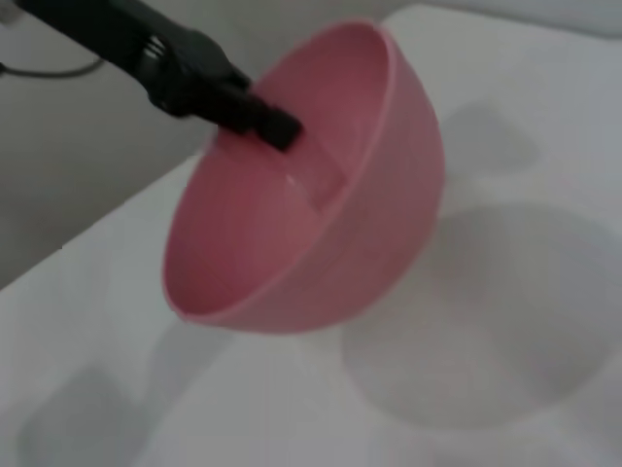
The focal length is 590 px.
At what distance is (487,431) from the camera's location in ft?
0.858

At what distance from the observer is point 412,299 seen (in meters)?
0.337

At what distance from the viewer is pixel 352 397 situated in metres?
0.309

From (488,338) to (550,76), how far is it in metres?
0.232

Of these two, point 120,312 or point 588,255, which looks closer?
point 588,255

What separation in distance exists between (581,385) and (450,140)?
0.221 m

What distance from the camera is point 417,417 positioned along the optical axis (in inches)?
11.12

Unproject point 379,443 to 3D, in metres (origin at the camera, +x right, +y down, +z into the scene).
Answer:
(0.030, 0.099, 0.283)

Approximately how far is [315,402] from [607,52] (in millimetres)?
319

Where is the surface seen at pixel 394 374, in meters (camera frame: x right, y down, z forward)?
(0.040, 0.072, 0.307)

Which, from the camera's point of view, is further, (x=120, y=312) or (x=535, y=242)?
(x=120, y=312)

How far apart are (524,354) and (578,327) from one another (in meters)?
0.028

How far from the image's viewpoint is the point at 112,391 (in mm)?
406

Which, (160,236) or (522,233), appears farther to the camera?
(160,236)

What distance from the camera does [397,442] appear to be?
27.8 centimetres

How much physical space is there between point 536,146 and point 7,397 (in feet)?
1.409

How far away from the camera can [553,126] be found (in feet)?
1.280

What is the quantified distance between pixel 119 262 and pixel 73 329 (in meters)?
0.072

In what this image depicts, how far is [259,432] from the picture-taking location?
32.2 centimetres

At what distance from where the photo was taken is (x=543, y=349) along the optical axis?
0.277 metres

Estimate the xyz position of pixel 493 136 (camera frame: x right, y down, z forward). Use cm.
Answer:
(12.2, -6.8, 41.2)
